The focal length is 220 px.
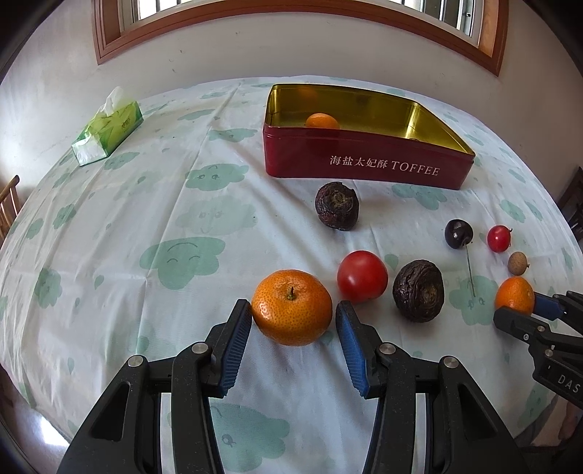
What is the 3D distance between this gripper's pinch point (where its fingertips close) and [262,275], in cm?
2.9

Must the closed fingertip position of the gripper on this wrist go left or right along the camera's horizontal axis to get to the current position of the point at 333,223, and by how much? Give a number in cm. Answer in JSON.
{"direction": "right", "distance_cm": 2.9}

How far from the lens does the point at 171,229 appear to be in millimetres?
166

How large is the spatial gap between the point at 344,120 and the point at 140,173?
0.293 metres

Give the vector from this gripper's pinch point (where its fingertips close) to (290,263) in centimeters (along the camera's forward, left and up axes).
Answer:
(2.0, 0.1, 2.4)

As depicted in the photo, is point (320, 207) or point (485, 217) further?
point (485, 217)

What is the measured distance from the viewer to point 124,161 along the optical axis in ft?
0.790

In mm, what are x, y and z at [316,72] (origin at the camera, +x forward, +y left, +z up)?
(547, -73, 550)

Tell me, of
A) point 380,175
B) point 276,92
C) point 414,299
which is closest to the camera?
point 414,299

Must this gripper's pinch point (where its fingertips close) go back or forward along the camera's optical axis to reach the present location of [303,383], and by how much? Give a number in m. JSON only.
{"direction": "back", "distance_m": 0.025}

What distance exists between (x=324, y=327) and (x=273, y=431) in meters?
0.065

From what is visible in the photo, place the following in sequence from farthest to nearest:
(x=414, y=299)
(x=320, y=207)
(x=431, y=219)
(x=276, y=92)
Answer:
1. (x=276, y=92)
2. (x=431, y=219)
3. (x=320, y=207)
4. (x=414, y=299)

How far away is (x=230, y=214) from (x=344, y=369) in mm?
141

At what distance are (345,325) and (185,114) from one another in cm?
42.8

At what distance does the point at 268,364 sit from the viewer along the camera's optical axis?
112 millimetres

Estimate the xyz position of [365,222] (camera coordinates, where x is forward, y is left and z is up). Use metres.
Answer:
(0.174, -0.058, 0.020)

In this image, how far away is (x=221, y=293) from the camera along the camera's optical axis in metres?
0.136

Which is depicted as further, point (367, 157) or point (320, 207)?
point (367, 157)

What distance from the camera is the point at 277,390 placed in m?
0.103

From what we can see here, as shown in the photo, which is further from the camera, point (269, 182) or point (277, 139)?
point (269, 182)

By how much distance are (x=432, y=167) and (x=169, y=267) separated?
0.258 metres

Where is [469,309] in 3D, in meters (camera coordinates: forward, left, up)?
(0.128, -0.135, -0.048)

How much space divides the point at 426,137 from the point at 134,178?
0.412m

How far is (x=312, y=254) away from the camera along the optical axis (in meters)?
0.155

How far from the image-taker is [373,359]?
0.231ft

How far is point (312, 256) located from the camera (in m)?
0.154

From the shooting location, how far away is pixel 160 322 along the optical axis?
4.78 inches
